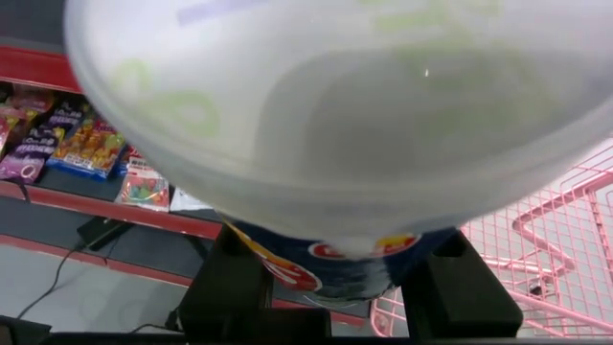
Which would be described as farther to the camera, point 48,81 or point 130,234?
point 130,234

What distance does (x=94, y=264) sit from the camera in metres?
1.075

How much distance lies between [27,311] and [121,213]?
718mm

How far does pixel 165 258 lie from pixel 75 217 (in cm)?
36.7

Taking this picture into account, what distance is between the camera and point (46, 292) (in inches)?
42.42

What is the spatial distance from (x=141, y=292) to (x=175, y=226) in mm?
535

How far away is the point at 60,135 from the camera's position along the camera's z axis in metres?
0.782

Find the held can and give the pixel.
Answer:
[364,273]

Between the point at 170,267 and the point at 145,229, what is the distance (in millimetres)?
176

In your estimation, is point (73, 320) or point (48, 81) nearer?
point (48, 81)

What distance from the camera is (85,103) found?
0.836 meters

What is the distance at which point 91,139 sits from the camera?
75.5cm

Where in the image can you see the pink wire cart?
(566,239)

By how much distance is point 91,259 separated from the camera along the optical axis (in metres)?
1.058

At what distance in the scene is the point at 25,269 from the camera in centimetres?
111.3

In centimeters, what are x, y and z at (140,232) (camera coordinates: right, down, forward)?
(-56.9, 20.7, 108.4)

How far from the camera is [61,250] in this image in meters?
1.049

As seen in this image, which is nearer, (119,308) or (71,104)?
(71,104)

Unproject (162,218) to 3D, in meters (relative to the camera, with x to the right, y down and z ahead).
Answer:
(-0.317, 0.103, 0.699)
